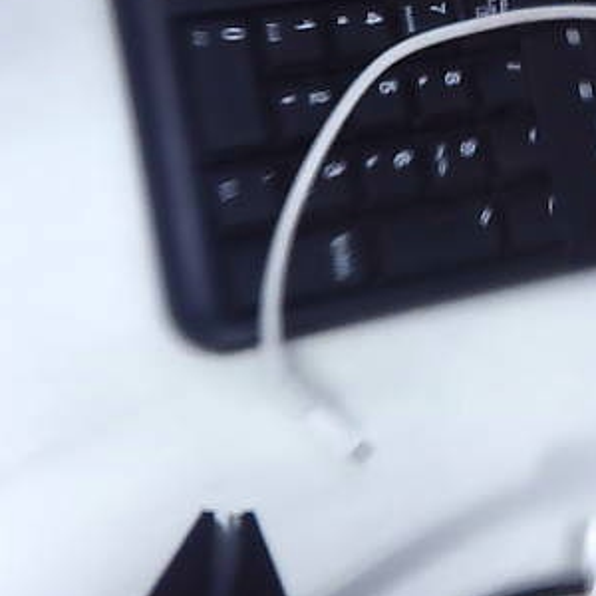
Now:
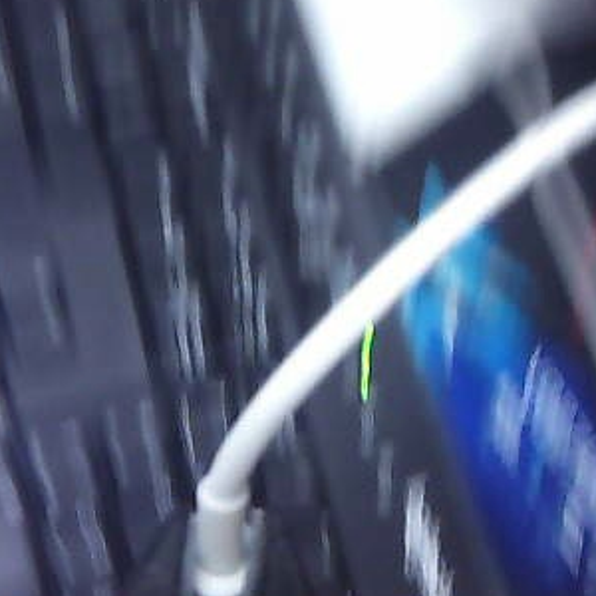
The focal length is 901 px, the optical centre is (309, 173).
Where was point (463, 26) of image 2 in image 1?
out of view
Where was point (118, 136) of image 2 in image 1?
out of view
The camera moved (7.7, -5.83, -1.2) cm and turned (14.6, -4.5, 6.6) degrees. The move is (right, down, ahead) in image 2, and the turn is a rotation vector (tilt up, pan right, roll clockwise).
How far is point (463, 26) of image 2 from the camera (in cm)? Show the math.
In image 1: out of view, so can't triangulate
Depth by eye ~ 38.9 cm
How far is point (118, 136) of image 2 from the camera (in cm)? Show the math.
In image 1: out of view, so can't triangulate
Depth by eye ~ 29.2 cm
